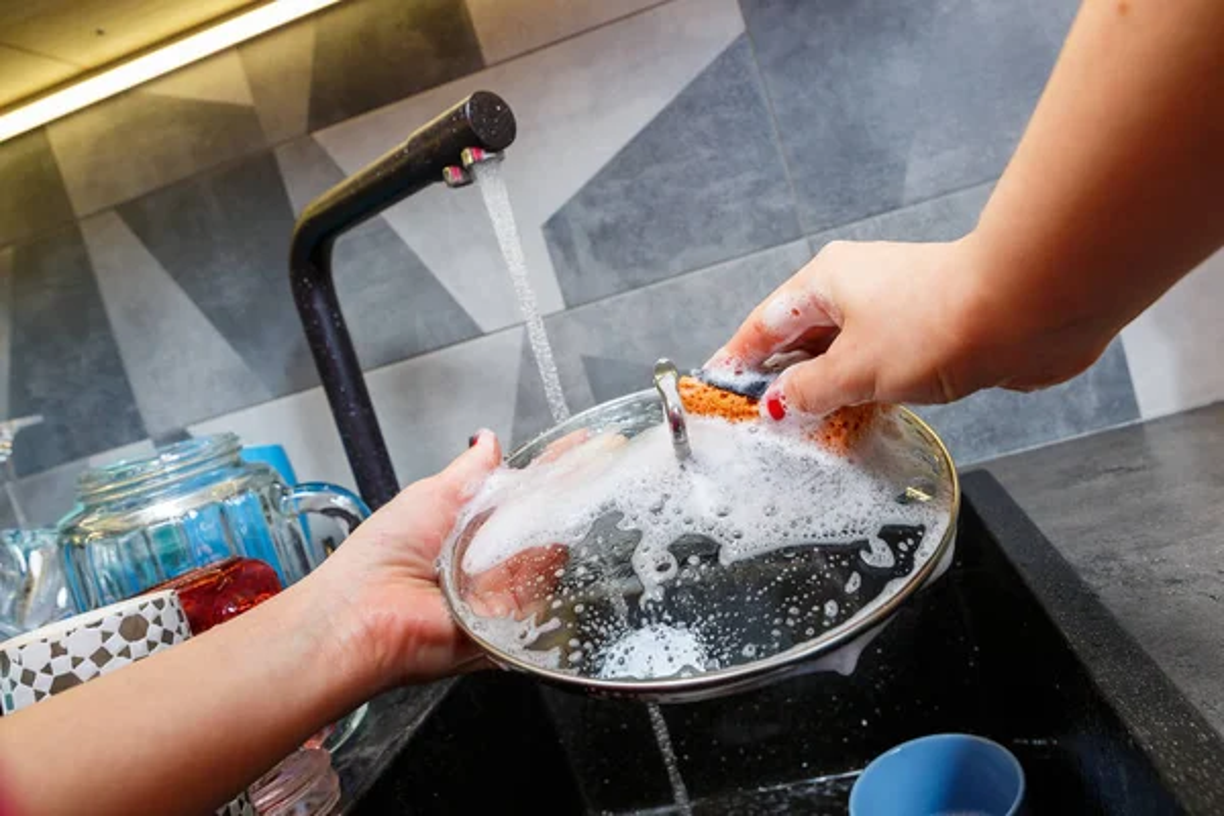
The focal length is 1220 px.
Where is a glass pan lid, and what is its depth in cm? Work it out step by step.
Pixel: (694, 547)
Endpoints: (445, 580), (955, 506)
Size in the image = √((955 - 445)² + (580 - 506)²) = 515 px
Physical size ≈ 23.8 cm
Distance = focal length × physical size / size in the image = 1220 × 23.8 / 515 = 56.4 cm
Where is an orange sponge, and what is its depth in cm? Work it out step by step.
Pixel: (747, 411)
Endpoints: (680, 394), (868, 429)
Size in the image = √((868 - 680)² + (429 - 394)²) = 191 px
Physical size ≈ 9.3 cm
Distance = focal length × physical size / size in the image = 1220 × 9.3 / 191 = 59.4 cm
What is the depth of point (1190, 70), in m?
0.434
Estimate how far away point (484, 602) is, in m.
0.576
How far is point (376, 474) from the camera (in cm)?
90.7
